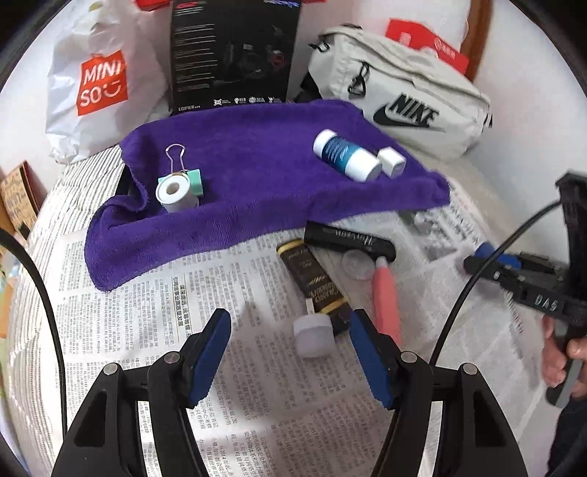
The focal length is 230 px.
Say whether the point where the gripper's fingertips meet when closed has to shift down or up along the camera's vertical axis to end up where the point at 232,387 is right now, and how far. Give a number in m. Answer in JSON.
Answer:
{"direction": "down", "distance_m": 0.043}

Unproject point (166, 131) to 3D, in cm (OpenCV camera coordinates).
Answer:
(-16.4, -16.3, 23.2)

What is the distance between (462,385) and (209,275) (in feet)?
0.530

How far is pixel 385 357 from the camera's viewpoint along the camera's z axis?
0.074 metres

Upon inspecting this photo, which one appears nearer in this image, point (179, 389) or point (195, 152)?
point (179, 389)

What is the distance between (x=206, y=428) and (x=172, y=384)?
0.222 ft

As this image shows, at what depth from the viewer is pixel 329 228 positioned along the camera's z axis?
180 millimetres

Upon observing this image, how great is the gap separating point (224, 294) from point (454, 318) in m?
0.189

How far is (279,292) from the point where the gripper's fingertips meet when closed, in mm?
27

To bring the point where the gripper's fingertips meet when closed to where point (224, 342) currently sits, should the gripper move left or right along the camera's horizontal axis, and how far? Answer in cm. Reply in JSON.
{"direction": "left", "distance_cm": 3.2}

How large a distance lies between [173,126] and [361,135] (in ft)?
0.894

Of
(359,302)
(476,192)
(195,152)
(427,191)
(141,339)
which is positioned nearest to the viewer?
(141,339)

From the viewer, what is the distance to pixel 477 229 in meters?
0.230

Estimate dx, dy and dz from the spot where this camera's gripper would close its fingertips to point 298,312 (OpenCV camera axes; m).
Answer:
(0.006, 0.004, 0.018)

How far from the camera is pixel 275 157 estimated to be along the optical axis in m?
0.242

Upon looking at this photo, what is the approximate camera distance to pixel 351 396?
0.115 meters

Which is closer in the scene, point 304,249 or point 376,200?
point 304,249

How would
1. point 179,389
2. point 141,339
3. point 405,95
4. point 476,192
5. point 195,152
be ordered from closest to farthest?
1. point 179,389
2. point 141,339
3. point 195,152
4. point 405,95
5. point 476,192

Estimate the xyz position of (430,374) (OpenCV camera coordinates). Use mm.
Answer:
(50, 42, 60)

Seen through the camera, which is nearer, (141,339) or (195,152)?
(141,339)

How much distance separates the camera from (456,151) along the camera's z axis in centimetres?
32.1

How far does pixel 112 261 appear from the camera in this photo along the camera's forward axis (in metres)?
0.129

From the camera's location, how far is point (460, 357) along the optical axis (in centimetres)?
13.0

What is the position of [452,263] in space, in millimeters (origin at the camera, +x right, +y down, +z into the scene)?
(171, 9, 191)

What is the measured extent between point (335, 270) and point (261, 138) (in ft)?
0.668

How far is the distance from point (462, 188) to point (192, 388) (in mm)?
400

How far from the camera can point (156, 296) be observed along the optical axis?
140 mm
